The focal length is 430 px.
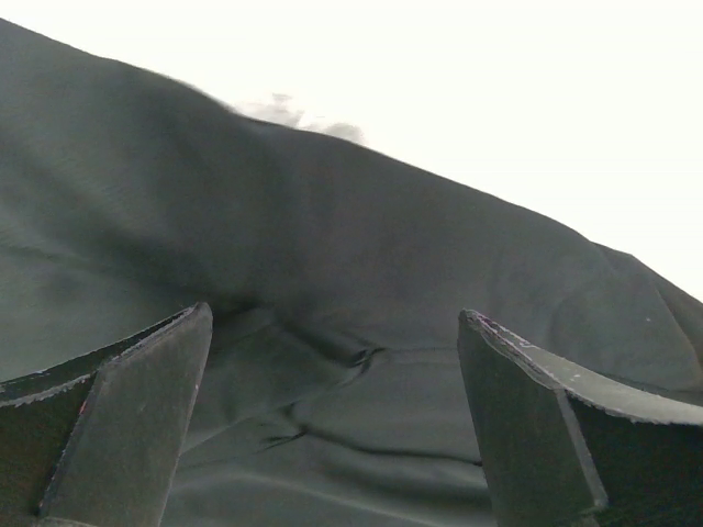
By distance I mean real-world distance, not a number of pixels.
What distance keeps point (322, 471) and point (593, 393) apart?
0.179m

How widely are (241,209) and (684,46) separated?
0.233 m

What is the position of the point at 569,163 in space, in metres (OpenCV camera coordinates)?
(0.110, -0.052, 0.213)

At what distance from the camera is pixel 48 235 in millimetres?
142

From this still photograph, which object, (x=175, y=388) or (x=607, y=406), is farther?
(x=175, y=388)

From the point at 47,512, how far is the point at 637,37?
0.274 metres

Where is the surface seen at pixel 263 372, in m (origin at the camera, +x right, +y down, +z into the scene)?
(-0.038, 0.047, 0.190)

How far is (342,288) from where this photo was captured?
190mm

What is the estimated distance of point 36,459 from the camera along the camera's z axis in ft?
0.224

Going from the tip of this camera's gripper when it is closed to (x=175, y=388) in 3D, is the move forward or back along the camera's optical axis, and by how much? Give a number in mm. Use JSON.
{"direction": "back", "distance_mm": 29}

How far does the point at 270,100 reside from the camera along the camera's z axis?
0.501ft

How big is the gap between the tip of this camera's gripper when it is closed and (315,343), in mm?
50

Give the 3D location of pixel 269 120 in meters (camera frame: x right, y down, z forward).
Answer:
(-0.029, -0.053, 0.155)

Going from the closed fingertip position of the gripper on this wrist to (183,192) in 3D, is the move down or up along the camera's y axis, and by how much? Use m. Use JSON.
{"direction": "up", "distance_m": 0.044}

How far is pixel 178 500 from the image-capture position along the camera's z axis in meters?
0.198

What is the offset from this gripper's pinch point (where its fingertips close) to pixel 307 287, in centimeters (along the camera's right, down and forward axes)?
(-1.2, -0.9, 3.5)

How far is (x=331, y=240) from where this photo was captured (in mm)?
181

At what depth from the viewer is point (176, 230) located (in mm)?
156

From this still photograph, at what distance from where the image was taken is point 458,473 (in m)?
0.268

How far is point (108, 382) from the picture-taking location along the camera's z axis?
8.7cm

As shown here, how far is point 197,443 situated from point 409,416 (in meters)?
0.109

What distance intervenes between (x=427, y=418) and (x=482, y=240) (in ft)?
0.343

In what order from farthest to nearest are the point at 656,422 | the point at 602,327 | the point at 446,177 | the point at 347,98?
the point at 602,327
the point at 446,177
the point at 347,98
the point at 656,422

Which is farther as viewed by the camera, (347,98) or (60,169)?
(347,98)

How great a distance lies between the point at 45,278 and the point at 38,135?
48mm

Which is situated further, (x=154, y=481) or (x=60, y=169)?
(x=60, y=169)

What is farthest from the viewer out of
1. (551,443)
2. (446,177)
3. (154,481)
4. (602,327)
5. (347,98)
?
(602,327)
